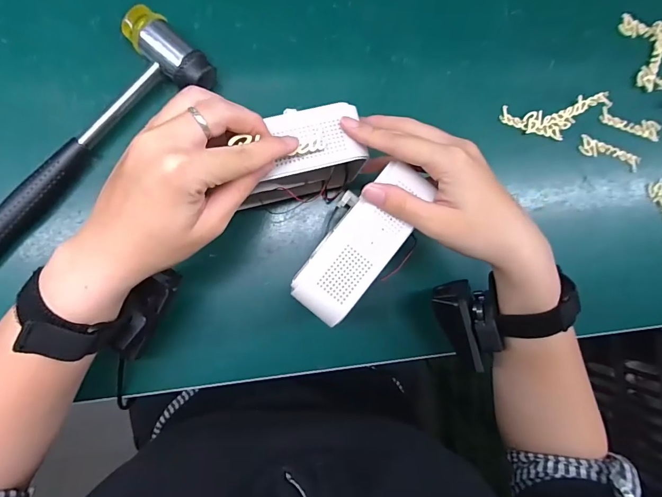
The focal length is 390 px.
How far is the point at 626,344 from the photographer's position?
46.6 centimetres

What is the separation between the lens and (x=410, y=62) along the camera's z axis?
37.4 cm

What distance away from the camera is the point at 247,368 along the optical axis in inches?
13.97

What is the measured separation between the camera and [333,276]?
0.879 ft

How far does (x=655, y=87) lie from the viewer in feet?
1.323

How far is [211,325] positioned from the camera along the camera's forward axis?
14.09 inches

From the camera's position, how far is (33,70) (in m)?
0.343

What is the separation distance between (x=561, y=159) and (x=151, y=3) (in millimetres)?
416

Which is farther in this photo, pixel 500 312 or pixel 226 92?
pixel 226 92

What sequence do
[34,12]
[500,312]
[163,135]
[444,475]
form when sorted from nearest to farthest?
[163,135], [444,475], [500,312], [34,12]

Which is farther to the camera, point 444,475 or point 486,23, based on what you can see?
point 486,23

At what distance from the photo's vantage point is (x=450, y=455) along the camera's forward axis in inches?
10.05

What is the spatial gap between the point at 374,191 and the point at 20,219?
29.1cm

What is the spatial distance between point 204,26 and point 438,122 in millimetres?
236

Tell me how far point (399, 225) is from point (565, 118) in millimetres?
245

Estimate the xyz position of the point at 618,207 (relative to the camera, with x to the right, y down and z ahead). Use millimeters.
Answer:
(289, -41, 395)

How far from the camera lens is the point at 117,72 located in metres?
0.342

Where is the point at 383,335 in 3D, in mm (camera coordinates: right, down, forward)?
(50, 83, 376)

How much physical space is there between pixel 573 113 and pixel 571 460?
313 mm

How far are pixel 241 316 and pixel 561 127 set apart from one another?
1.181ft

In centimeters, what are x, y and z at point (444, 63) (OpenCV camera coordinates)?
(10.9, -17.8, 37.8)

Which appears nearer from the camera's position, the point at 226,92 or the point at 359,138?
the point at 359,138

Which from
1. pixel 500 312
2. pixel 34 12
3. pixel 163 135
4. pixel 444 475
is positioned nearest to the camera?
pixel 163 135
